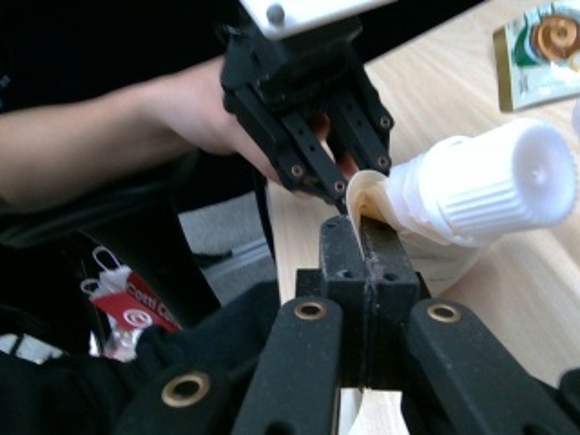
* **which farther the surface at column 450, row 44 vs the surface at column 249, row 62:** the surface at column 450, row 44
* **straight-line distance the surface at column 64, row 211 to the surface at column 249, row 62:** 27.3 cm
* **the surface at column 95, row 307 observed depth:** 120.8 cm
